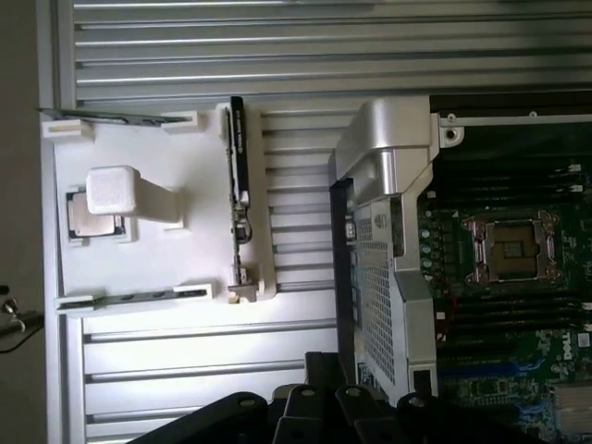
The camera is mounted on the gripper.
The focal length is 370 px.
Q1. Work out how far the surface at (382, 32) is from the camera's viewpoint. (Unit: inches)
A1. It's about 15.3 in away.

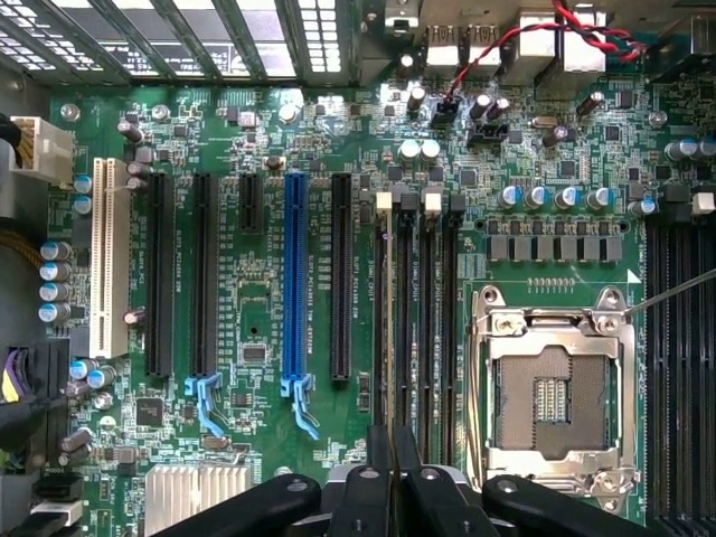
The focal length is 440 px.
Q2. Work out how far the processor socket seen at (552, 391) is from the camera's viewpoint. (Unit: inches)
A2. It's about 7.8 in away.

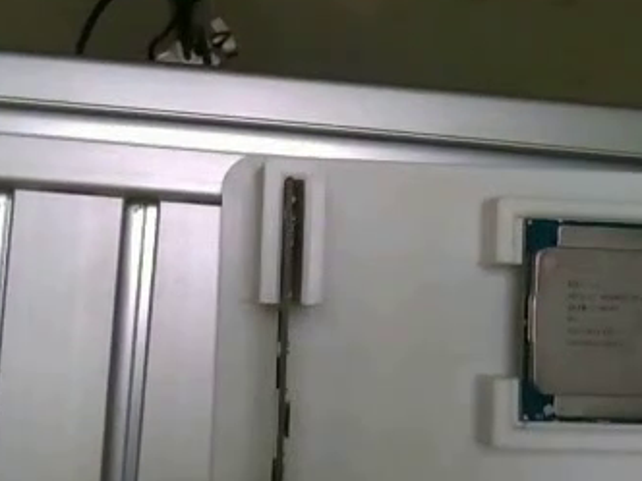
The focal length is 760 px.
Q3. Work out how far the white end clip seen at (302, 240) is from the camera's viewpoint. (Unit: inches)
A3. It's about 7.1 in away.

